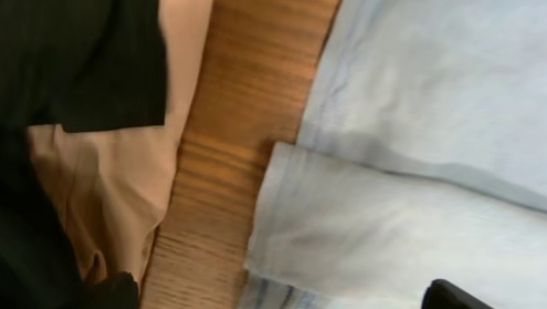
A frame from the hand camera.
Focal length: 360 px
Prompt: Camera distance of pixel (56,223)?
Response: In this image, the depth of pixel (56,223) is roughly 143mm.

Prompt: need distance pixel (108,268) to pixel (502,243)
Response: The vector from pixel (108,268) to pixel (502,243) has a length of 202mm.

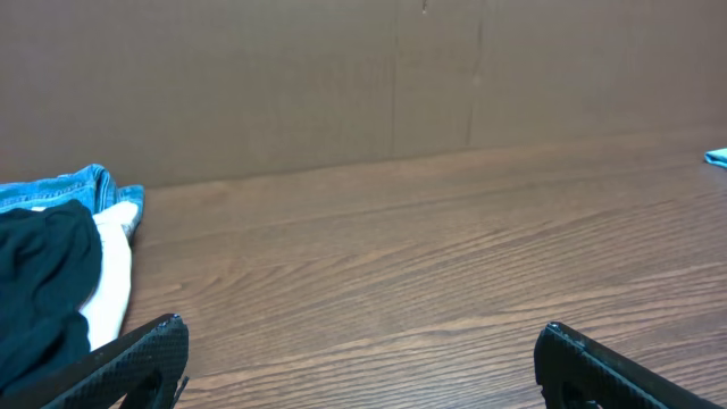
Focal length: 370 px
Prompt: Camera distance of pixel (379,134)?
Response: In this image, the depth of pixel (379,134) is roughly 625mm.

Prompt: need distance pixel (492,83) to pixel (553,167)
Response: The vector from pixel (492,83) to pixel (553,167) has a length of 175mm.

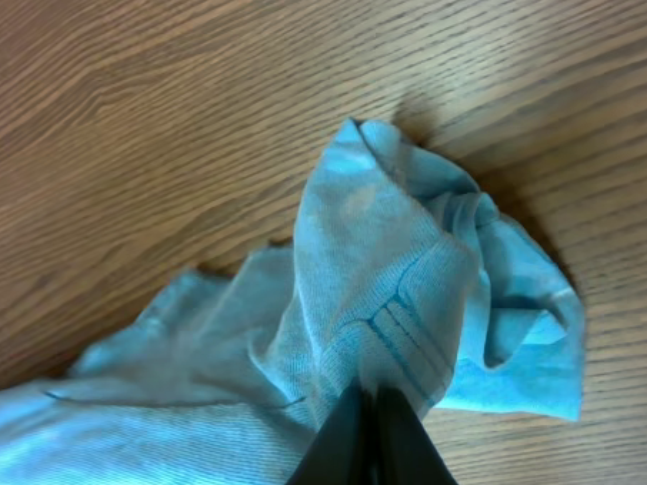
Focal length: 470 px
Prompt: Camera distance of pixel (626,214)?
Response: In this image, the depth of pixel (626,214) is roughly 213mm.

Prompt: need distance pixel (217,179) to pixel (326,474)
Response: The vector from pixel (217,179) to pixel (326,474) has a length of 246mm.

